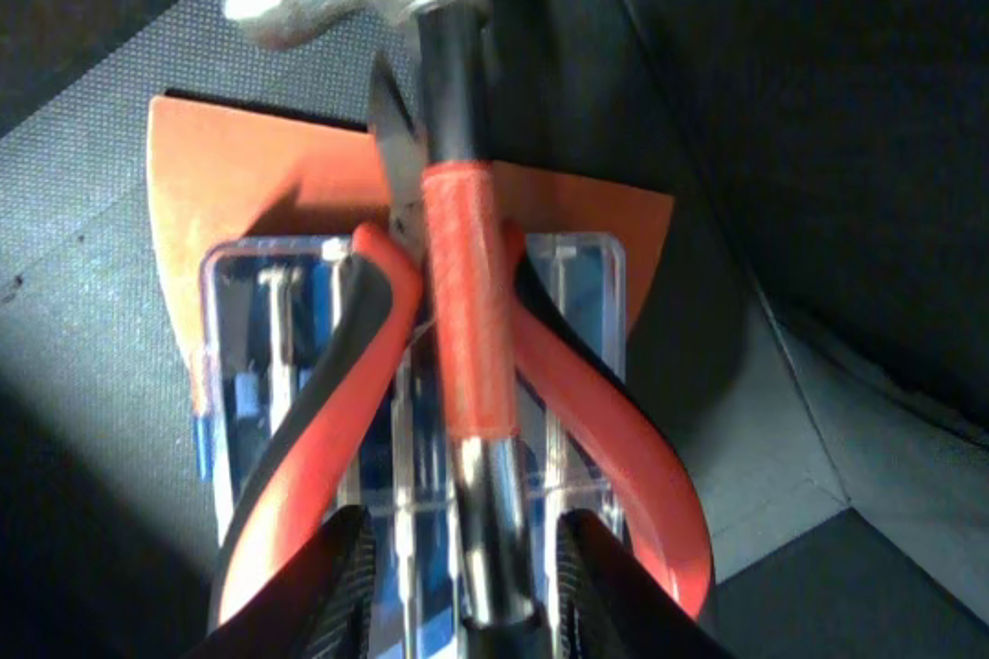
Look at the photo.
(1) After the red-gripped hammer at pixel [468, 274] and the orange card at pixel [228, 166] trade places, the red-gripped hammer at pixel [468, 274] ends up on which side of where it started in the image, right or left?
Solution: Left.
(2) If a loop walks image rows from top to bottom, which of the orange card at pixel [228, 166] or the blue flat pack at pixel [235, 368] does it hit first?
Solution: The orange card.
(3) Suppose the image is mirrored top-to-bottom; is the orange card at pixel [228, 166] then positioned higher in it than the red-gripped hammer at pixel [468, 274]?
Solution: No.
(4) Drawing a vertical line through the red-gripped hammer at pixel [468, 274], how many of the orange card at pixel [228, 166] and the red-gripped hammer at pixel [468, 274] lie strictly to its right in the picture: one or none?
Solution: None.
